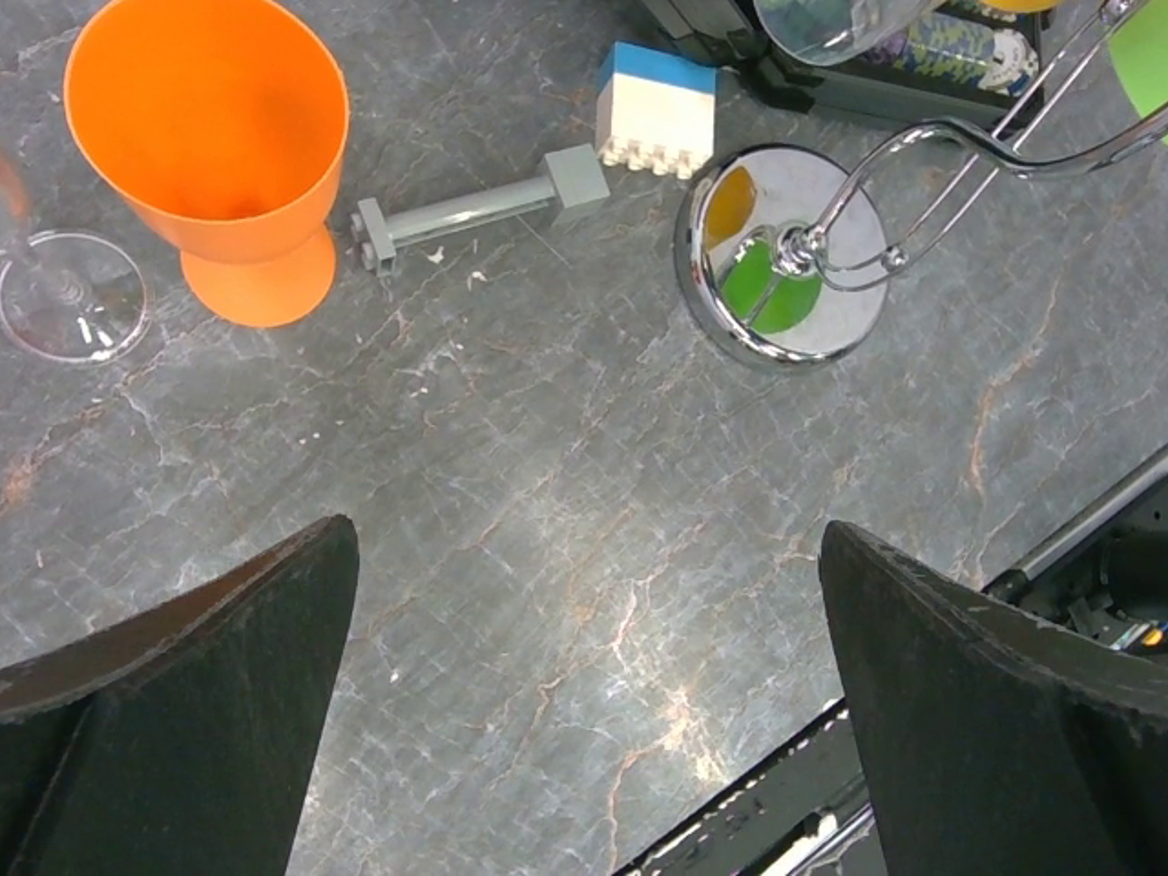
> width of the blue-white block?
0.068 meters
> Can you estimate how far the blue-white block @ <656, 101> is from the orange cup @ <205, 90>?
0.250 meters
> Is the blue-white block nearer to the camera than the orange cup, or the other way round?
the orange cup
